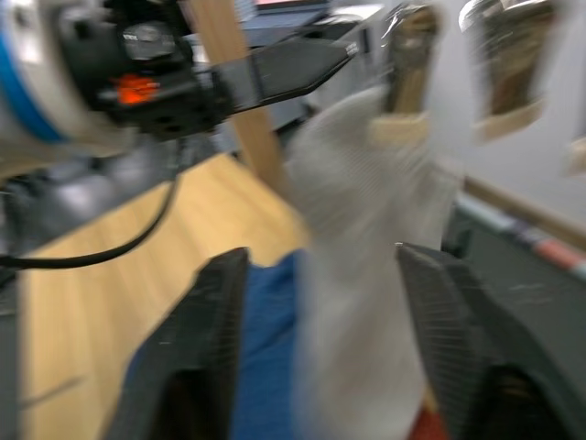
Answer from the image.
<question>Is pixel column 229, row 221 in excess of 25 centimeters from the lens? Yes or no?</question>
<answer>Yes.</answer>
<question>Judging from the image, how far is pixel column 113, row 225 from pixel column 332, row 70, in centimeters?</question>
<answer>47.8 centimeters.</answer>
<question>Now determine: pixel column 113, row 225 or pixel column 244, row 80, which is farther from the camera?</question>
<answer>Pixel column 113, row 225.</answer>
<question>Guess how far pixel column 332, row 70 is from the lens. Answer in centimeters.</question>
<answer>14.3 centimeters.</answer>
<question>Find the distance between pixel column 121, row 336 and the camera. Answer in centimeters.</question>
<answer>36.4 centimeters.</answer>
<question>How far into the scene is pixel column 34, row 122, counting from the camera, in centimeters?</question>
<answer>14.3 centimeters.</answer>
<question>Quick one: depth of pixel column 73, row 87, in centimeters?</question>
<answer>13.8 centimeters.</answer>
